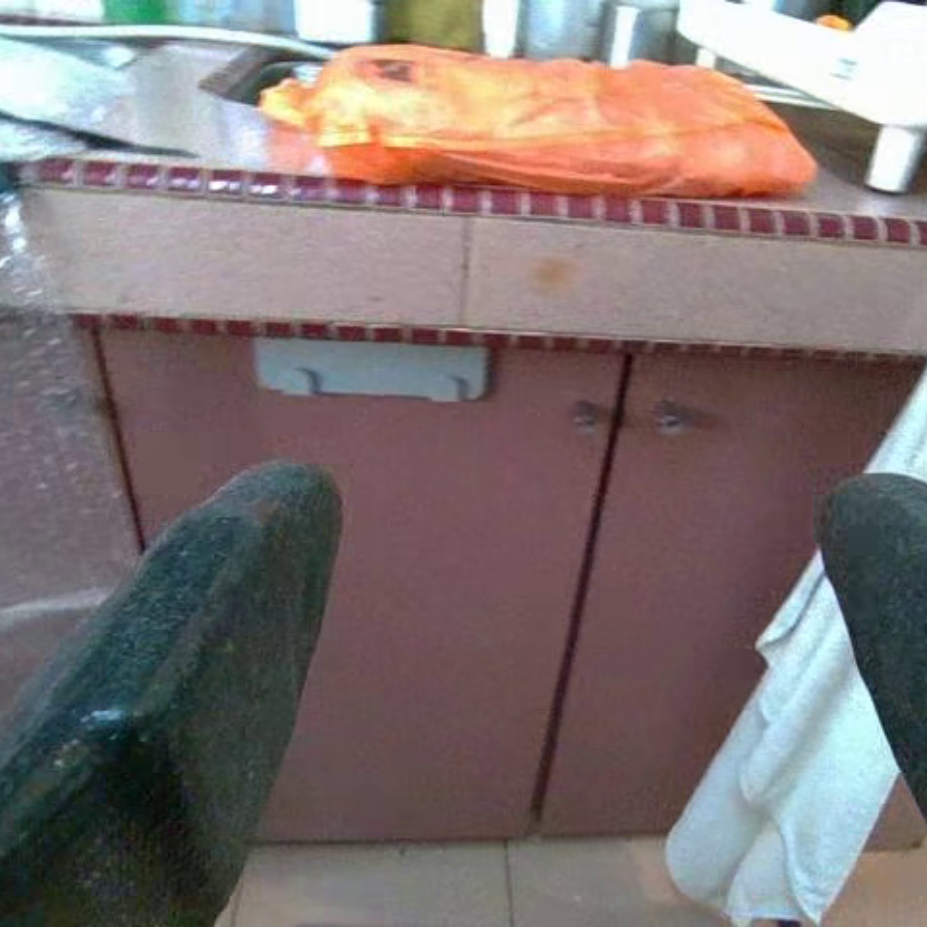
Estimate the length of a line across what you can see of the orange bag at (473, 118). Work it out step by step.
Actual size ≈ 32.1 cm
Endpoints: (259, 107), (795, 136)
Size in the image = √((795 - 259)² + (136 - 107)²) = 537 px
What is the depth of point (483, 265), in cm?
41.4
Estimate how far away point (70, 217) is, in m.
0.380
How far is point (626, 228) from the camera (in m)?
0.411
